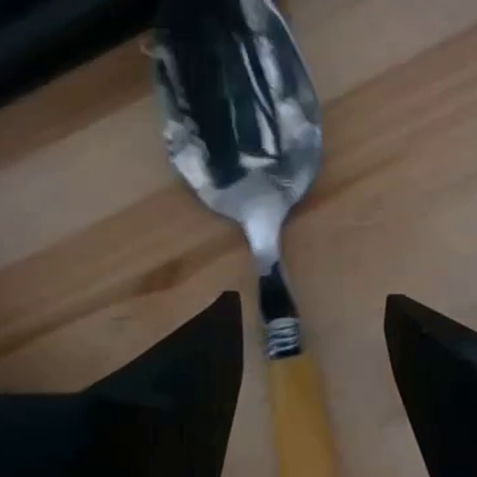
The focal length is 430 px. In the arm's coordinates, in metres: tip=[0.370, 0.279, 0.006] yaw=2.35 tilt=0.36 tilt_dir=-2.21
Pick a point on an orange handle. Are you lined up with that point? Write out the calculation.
Orange handle: pixel (300, 411)
Going straight down, the gripper lands at: (322, 317)
Offset right in the picture ~ -0.006 m
Offset up in the picture ~ -0.023 m
Picture right, in the arm's axes = (cos(yaw), sin(yaw)) = (cos(2.35), sin(2.35)) = (-0.703, 0.711)
Picture up, in the arm's axes = (-sin(yaw), cos(yaw)) = (-0.711, -0.703)
Move = offset right * picture right + offset up * picture up = -0.006 * (-0.703, 0.711) + (-0.023) * (-0.711, -0.703) = (0.021, 0.012) m
New position = tip + move = (0.370, 0.279) + (0.021, 0.012) = (0.391, 0.291) m
Distance to move = sqrt(0.021**2 + 0.012**2) = 0.024 m
Lined up (within 0.02 m)? 0.024 >= 0.02, so no
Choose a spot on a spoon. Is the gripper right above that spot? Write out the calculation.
Spoon: pixel (252, 158)
Going straight down, the gripper lands at: (322, 317)
Offset right in the picture ~ -0.017 m
Offset up in the picture ~ 0.039 m
Picture right, in the arm's axes = (cos(yaw), sin(yaw)) = (cos(2.35), sin(2.35)) = (-0.703, 0.711)
Picture up, in the arm's axes = (-sin(yaw), cos(yaw)) = (-0.711, -0.703)
Move = offset right * picture right + offset up * picture up = -0.017 * (-0.703, 0.711) + 0.039 * (-0.711, -0.703) = (-0.016, -0.040) m
New position = tip + move = (0.370, 0.279) + (-0.016, -0.040) = (0.354, 0.239) m
Distance to move = sqrt((-0.016)**2 + (-0.040)**2) = 0.043 m
Lined up (within 0.02 m)? 0.043 >= 0.02, so no
